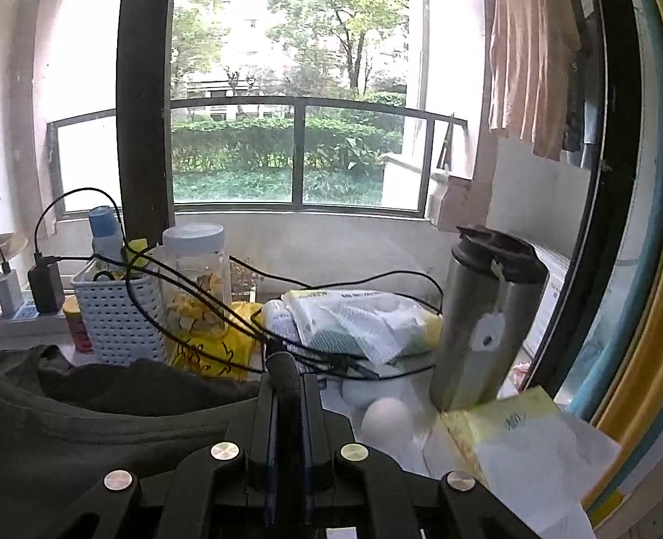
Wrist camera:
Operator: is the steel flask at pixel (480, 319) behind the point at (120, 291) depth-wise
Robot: No.
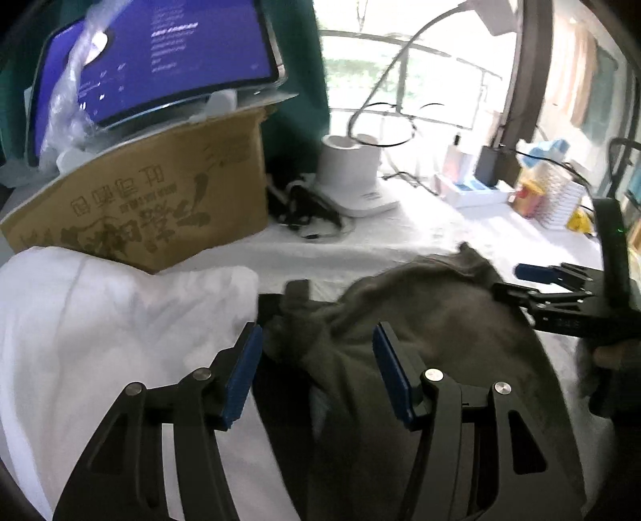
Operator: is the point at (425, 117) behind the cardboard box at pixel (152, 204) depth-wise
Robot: Yes.
